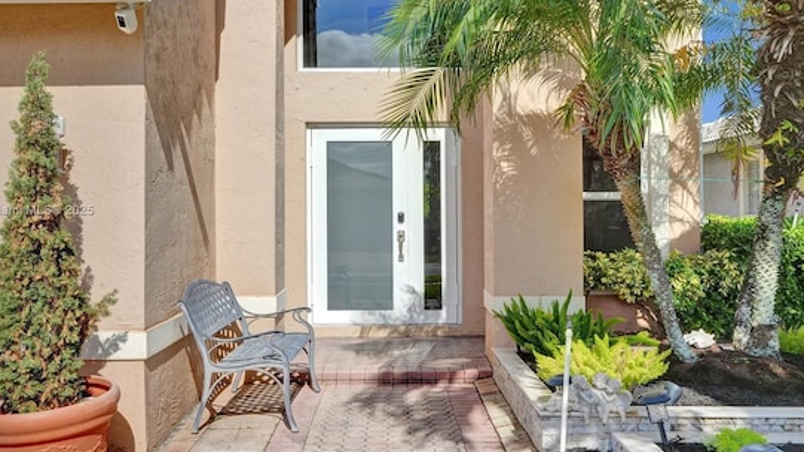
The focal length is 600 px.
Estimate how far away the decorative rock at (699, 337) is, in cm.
692.2
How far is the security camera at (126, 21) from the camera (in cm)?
472.7
